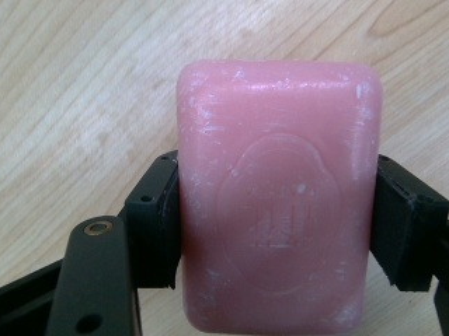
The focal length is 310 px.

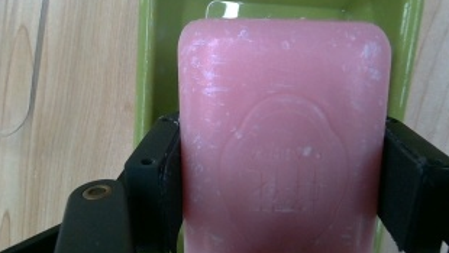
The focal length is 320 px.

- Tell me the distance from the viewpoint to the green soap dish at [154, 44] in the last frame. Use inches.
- 4.4 inches
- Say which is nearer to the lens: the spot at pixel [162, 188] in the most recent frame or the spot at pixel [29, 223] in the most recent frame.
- The spot at pixel [162, 188] in the most recent frame
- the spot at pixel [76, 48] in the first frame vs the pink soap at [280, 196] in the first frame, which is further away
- The spot at pixel [76, 48] in the first frame
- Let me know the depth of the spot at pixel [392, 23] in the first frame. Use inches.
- 4.2 inches
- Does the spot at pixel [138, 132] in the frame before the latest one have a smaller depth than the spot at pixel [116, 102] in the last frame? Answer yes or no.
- Yes
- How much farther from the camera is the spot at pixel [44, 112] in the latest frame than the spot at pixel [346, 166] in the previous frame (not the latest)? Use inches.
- 3.7 inches
